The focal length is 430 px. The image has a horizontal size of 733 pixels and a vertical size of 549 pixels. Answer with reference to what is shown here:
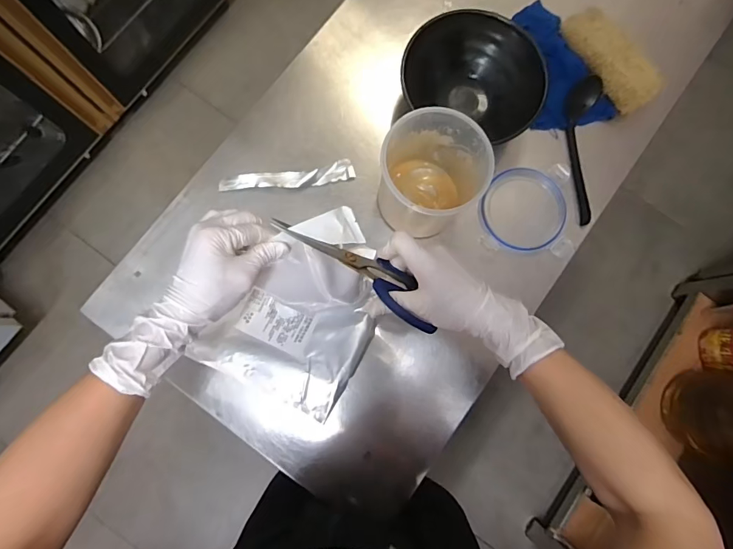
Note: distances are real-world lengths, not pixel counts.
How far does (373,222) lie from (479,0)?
403mm

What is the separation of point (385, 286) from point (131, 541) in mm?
1460

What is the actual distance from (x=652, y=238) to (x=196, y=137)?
162.2cm

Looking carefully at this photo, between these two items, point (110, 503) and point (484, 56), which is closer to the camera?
point (484, 56)

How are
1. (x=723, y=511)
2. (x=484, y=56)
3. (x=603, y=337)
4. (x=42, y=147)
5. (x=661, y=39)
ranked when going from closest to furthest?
(x=484, y=56) → (x=661, y=39) → (x=723, y=511) → (x=42, y=147) → (x=603, y=337)

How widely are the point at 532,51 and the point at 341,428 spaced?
0.564 metres

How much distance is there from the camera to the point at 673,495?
1.088 ft

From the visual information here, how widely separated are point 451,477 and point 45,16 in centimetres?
166.1

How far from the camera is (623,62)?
62.4 centimetres

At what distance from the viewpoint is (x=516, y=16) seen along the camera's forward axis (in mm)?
676

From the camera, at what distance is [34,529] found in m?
0.295

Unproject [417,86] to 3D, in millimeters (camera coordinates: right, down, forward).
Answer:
(74, -270, 625)

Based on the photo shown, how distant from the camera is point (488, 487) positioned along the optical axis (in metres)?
1.391

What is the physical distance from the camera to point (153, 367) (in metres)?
0.355

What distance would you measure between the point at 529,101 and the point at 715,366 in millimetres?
1172

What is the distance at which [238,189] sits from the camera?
616 millimetres

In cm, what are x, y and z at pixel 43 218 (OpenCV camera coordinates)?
(-107.2, -18.5, 144.4)

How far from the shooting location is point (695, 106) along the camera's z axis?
1498 mm

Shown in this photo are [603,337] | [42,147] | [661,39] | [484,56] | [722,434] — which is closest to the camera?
[484,56]

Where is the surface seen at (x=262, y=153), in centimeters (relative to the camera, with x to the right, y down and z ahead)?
(-15.0, -17.4, 62.9)

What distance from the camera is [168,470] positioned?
139.7cm

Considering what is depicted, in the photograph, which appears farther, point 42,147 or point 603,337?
point 603,337

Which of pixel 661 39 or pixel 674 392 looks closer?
pixel 661 39
